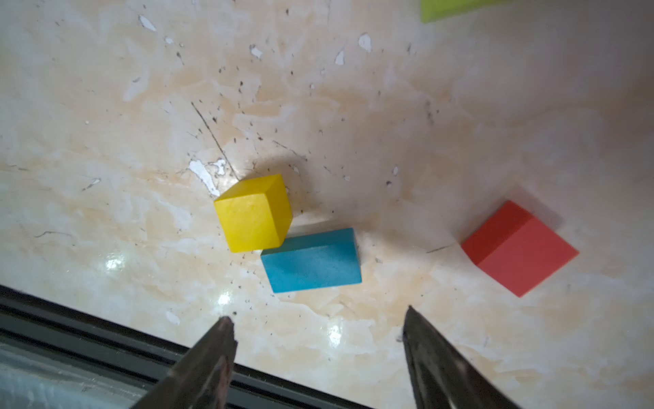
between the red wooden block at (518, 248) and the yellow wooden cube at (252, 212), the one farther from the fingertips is the red wooden block.
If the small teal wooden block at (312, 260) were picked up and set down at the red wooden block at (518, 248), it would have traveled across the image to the right.
